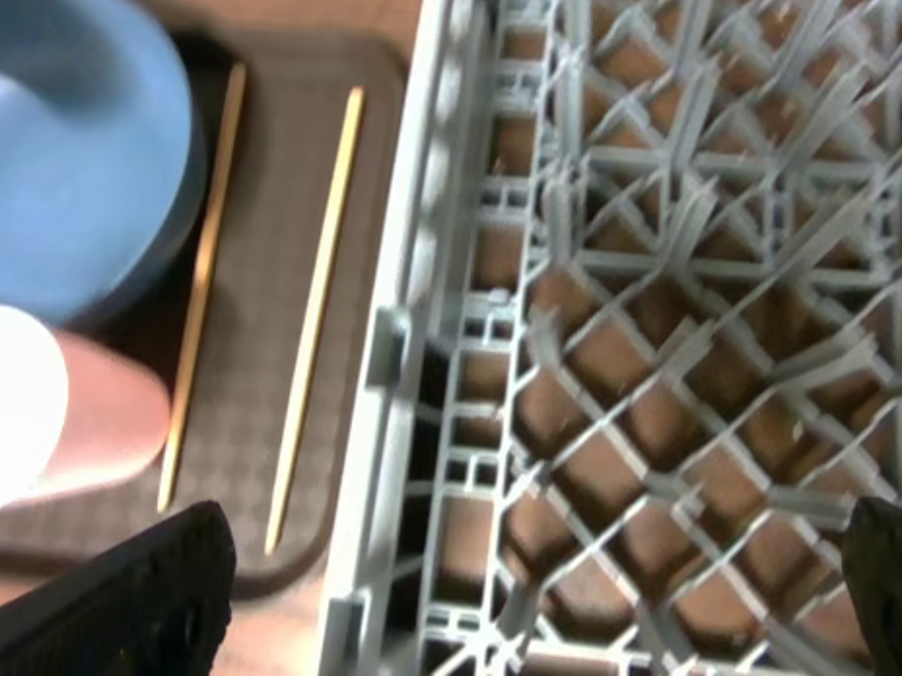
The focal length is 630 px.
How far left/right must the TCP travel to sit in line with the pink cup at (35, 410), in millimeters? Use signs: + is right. -181
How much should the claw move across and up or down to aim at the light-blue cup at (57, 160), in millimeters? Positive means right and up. -264, +9
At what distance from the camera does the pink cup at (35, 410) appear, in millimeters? 230
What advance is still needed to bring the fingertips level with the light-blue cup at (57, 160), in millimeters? 283
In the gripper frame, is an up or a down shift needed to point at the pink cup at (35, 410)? down
